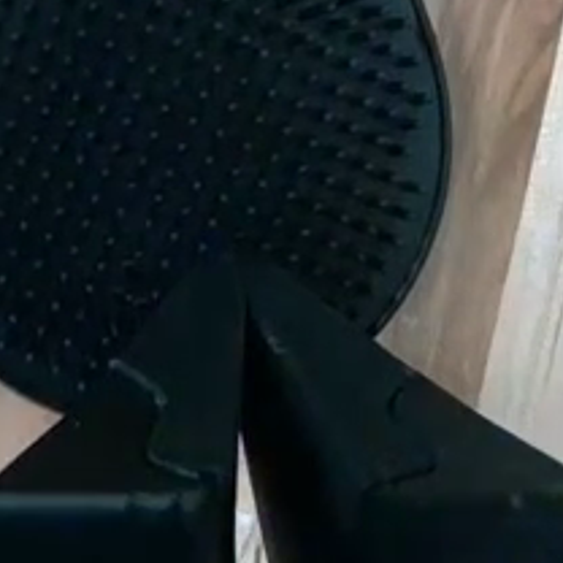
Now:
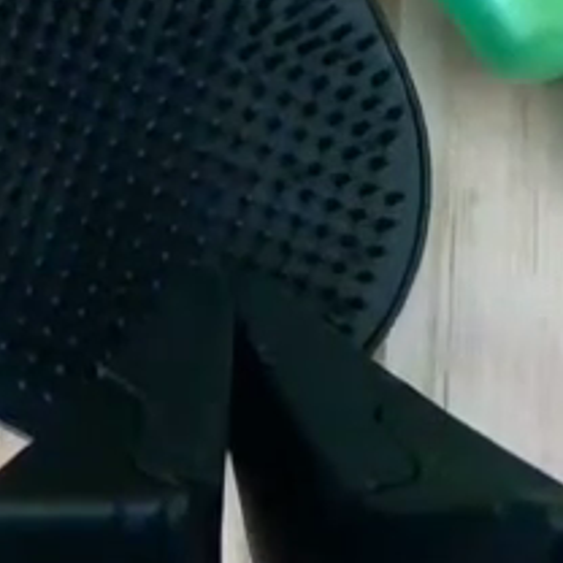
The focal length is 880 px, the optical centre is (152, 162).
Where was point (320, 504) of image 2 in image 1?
on the gripper
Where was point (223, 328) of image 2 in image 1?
on the gripper
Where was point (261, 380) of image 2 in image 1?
on the gripper
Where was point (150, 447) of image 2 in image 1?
on the gripper
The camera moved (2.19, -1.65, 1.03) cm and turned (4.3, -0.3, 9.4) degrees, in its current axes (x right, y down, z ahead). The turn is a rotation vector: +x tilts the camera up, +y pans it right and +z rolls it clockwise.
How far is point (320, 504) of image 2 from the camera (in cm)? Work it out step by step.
In image 1: it moves with the camera, so can't triangulate
Depth ≈ 6.8 cm
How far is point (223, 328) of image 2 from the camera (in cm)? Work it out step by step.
In image 1: it moves with the camera, so can't triangulate
Depth ≈ 8.3 cm
